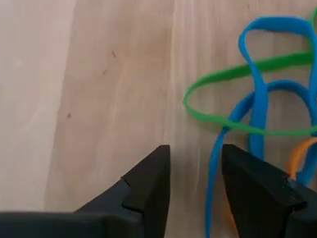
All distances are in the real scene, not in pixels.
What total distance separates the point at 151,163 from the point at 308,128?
6.4 cm

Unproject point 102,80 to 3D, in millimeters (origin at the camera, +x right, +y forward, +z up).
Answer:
(-25, 119, 17)

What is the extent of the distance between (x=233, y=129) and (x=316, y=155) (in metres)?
0.03

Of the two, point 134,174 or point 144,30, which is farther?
point 144,30

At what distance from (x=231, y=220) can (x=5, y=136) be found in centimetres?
10.1

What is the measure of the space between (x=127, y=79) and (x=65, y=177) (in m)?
0.05

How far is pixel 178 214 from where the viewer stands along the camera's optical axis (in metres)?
0.10

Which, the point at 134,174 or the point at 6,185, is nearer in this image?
the point at 134,174

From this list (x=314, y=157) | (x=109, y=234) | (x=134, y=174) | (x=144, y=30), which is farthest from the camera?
(x=144, y=30)

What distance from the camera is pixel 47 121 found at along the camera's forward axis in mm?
117

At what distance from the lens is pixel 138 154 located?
11.1cm

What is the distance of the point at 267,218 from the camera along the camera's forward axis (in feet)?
0.22

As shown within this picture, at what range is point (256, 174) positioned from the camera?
0.08 m

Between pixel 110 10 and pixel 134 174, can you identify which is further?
pixel 110 10

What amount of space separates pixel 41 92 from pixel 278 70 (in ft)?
0.34

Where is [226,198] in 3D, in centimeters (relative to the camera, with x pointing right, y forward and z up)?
(2.7, 10.4, -3.1)

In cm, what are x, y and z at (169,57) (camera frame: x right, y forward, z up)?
(0.5, 11.8, 2.7)

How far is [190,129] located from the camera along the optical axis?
0.11m

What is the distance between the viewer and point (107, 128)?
0.11m

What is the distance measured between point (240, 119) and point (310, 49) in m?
0.04

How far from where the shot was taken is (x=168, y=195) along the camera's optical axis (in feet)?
0.30

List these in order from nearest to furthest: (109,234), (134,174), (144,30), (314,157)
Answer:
(109,234) → (134,174) → (314,157) → (144,30)

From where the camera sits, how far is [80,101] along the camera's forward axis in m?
0.12
